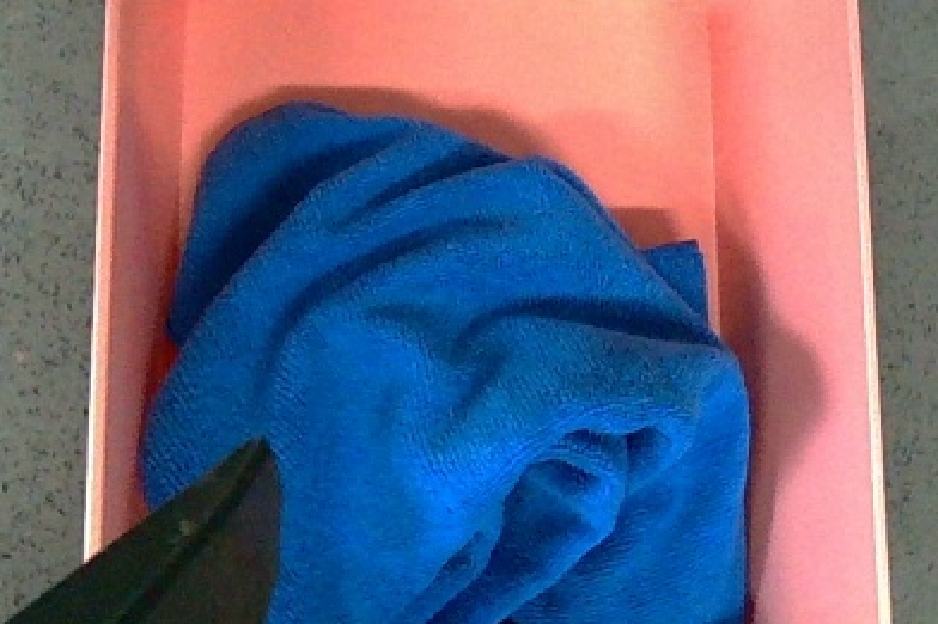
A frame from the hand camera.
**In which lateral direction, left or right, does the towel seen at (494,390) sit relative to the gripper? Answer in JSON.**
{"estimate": "left"}

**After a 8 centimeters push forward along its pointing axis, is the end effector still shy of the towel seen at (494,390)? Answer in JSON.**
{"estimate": true}

